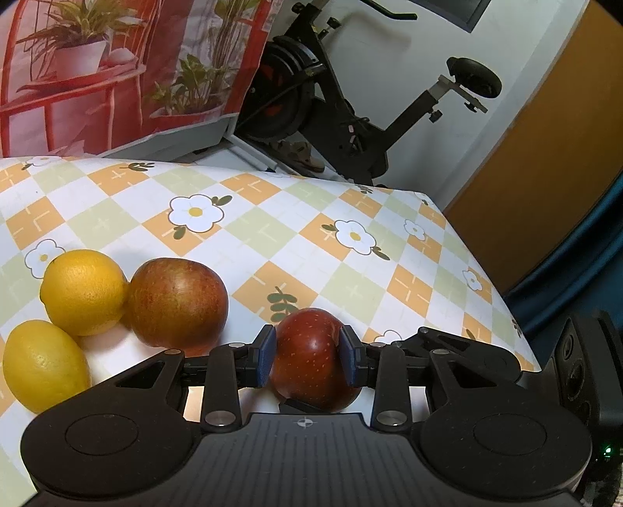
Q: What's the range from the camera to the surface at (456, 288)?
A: 14.0 in
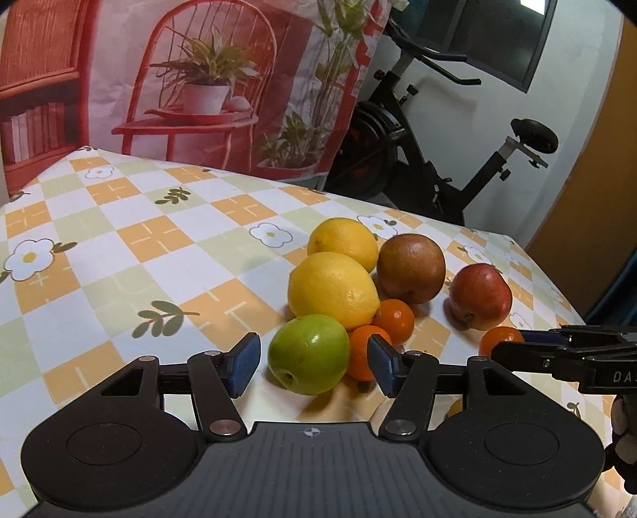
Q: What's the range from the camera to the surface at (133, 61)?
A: 17.2 in
